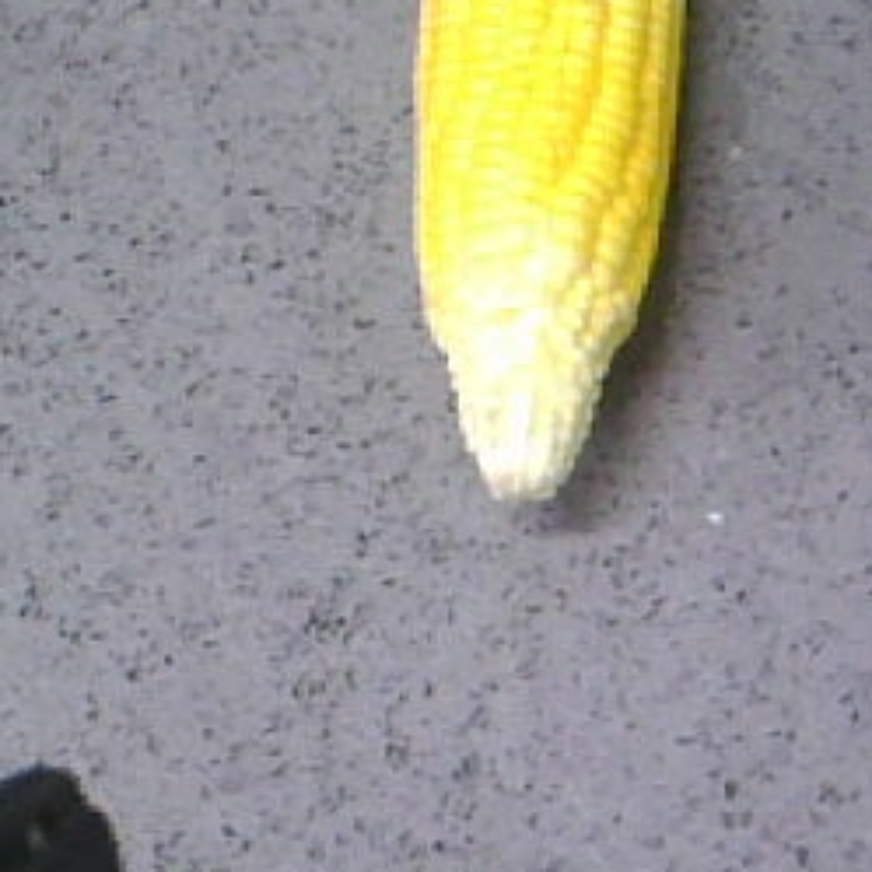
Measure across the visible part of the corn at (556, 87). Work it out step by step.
Actual size ≈ 4.5 cm
Edges: (418, 76), (673, 97)
Size in the image = √((673 - 418)² + (97 - 76)²) = 256 px
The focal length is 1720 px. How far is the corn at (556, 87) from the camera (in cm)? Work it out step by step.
Distance = focal length · actual size / size in the image = 1720 · 4.5 / 256 = 30.2 cm
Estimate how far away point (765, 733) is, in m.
0.274
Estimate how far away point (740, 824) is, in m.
0.266
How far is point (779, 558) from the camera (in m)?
0.292
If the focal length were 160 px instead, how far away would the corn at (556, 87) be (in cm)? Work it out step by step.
Distance = focal length · actual size / size in the image = 160 · 4.5 / 256 = 2.8 cm
